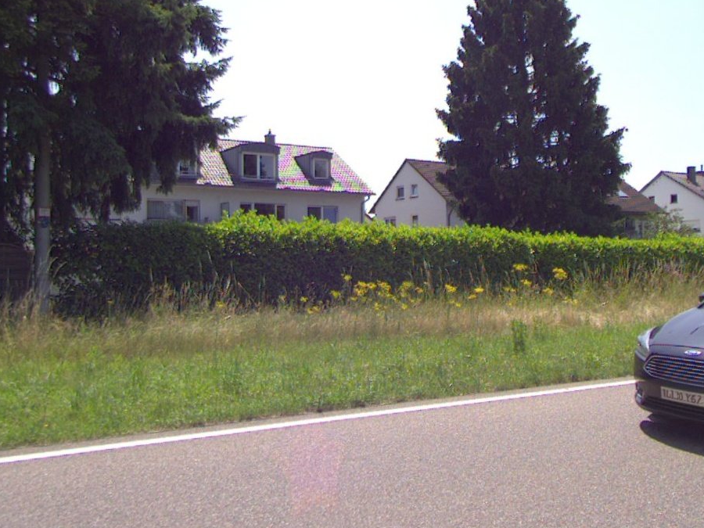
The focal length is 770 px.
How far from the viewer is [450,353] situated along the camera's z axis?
32.6 feet

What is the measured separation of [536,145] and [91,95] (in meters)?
23.9

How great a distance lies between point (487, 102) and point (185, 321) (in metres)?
25.7

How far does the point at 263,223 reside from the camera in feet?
61.3

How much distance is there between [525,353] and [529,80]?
28091 millimetres

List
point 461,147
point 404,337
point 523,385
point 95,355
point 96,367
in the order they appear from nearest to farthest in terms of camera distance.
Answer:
point 523,385
point 96,367
point 95,355
point 404,337
point 461,147

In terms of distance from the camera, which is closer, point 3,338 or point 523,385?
point 523,385

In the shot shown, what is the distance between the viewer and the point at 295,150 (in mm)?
53301

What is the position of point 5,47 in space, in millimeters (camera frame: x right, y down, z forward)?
(-6129, -3673, 13373)

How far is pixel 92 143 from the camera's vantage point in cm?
1391

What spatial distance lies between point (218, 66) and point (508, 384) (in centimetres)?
1340

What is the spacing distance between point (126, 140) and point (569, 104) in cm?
2193

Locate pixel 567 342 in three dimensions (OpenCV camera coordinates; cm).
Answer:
(309, 108, 1117)

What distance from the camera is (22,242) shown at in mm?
17579

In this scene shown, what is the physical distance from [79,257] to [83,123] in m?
3.58

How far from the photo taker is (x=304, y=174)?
5062 cm

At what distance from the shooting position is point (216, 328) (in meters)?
11.0

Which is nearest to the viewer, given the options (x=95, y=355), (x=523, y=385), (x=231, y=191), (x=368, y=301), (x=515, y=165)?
(x=523, y=385)

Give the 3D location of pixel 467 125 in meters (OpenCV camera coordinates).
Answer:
(5.22, -6.06, 34.78)

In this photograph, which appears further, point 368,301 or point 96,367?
point 368,301

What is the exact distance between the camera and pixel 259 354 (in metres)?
9.53

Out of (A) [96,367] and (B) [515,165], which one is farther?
(B) [515,165]

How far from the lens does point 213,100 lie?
1916 cm
